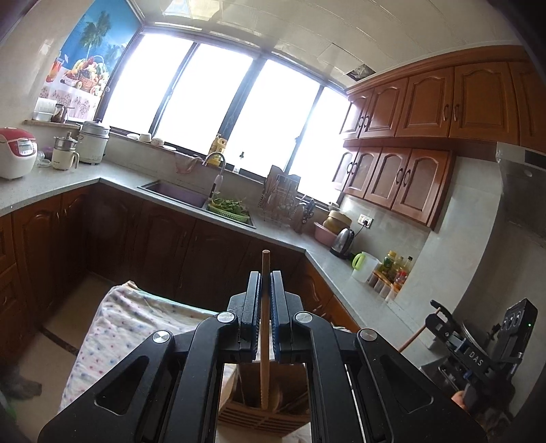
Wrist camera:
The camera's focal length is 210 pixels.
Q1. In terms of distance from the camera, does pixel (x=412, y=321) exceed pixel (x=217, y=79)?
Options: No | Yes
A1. No

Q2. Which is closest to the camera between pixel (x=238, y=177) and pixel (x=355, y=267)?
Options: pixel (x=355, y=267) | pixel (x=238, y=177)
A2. pixel (x=355, y=267)

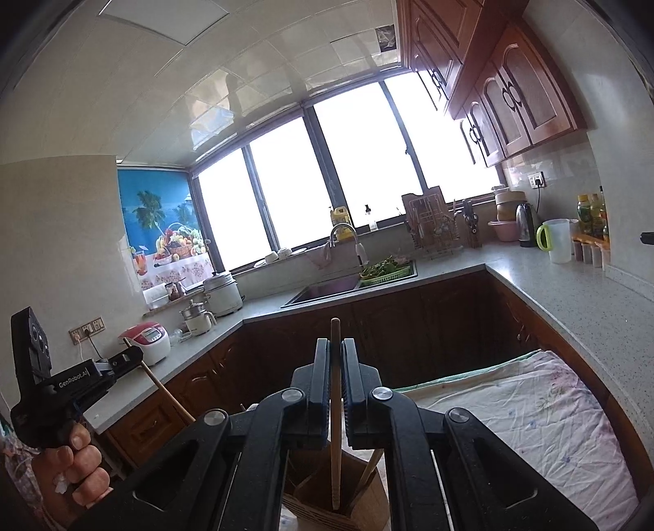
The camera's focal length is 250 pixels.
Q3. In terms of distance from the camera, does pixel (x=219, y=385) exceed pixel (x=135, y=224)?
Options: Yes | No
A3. No

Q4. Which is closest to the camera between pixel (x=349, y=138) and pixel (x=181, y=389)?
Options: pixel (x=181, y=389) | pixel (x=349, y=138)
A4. pixel (x=181, y=389)

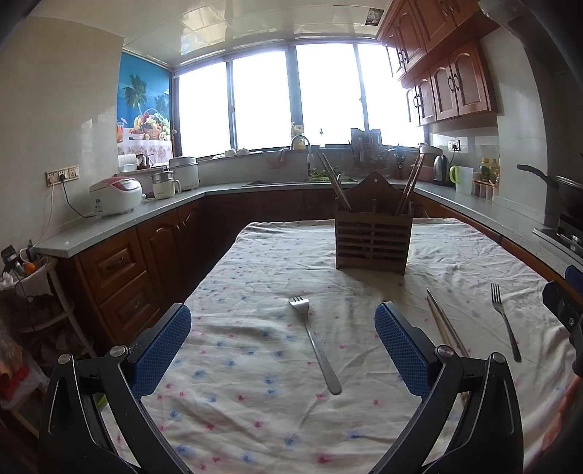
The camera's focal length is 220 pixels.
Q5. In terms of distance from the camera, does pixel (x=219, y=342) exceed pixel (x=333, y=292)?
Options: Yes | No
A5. No

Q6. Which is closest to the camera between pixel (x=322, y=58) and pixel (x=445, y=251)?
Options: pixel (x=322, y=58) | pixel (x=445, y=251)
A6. pixel (x=445, y=251)

